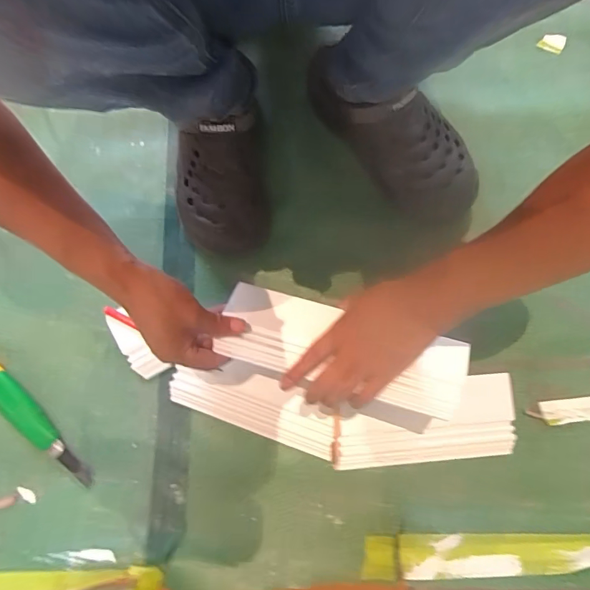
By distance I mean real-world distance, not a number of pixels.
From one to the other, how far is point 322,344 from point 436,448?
21.2cm

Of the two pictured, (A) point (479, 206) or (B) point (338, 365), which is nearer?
(B) point (338, 365)

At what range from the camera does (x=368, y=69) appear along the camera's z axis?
0.46 m

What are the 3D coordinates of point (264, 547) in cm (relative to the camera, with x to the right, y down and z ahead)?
(-3.4, 29.3, 49.4)

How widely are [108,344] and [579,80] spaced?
0.80 meters

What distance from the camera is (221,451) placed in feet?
1.77

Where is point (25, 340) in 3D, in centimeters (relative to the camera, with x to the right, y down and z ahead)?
(-35.9, 6.1, 59.5)

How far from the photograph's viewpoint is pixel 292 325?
19.30 inches

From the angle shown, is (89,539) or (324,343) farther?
(89,539)

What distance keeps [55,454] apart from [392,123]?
1.897 feet

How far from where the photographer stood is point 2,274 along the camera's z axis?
0.63 meters

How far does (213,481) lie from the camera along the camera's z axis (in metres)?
0.52

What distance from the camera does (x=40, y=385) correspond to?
0.57 metres

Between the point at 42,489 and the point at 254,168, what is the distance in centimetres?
49.2

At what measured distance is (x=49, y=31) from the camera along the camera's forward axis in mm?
210

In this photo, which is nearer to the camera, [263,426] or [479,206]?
[263,426]

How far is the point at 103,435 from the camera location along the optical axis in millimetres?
548

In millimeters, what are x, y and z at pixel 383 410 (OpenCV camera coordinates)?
(111, 144, 524)

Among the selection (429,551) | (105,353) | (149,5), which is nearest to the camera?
(149,5)

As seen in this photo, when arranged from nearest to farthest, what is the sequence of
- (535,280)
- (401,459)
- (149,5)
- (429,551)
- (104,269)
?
(149,5), (535,280), (104,269), (429,551), (401,459)

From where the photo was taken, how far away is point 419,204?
0.54 metres

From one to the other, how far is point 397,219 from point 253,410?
30.5cm

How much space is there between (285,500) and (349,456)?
99mm
